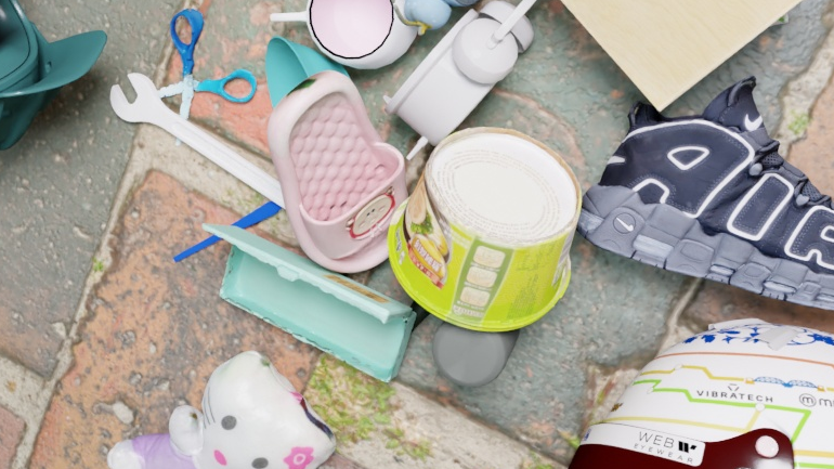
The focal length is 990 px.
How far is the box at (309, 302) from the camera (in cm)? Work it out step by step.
Edges: (203, 227), (414, 327)
Physical size across the view ~ 20.1 cm
Apparent size = sqrt((414 - 203)**2 + (327 - 227)**2) = 233 px
Depth = focal length * physical size / apparent size = 990 * 20.1 / 233 = 85.4 cm
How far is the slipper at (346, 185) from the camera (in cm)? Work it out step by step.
Edges: (299, 84), (380, 263)
Physical size across the view ~ 15.6 cm
Apparent size = sqrt((380 - 299)**2 + (263 - 84)**2) = 196 px
Depth = focal length * physical size / apparent size = 990 * 15.6 / 196 = 78.8 cm
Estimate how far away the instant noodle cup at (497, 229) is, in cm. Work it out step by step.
Edges: (484, 127), (484, 332)
Physical size across the view ~ 15.7 cm
Apparent size = 332 - 127 = 205 px
Depth = focal length * physical size / apparent size = 990 * 15.7 / 205 = 75.8 cm
